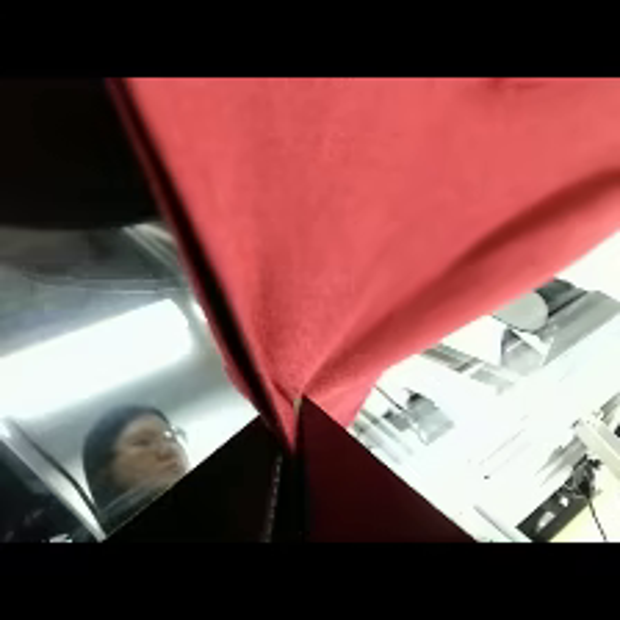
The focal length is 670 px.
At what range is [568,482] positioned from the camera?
741 mm

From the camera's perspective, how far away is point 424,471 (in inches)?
20.07

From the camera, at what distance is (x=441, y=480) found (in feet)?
1.72

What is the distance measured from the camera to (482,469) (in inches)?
21.74

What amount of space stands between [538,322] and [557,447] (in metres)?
0.27

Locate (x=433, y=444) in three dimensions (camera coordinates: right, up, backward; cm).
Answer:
(10.9, -9.3, -50.2)

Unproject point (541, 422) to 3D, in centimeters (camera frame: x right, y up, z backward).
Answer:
(22.2, -8.9, -58.5)

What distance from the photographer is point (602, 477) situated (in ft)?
2.45

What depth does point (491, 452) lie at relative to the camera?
0.55 meters

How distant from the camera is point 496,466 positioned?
56.3cm

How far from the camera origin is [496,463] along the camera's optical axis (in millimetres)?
562

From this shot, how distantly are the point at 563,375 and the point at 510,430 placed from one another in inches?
2.84

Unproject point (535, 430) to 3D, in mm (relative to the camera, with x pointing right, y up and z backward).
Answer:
(217, -97, -585)

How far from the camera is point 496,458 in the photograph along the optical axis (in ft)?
1.84
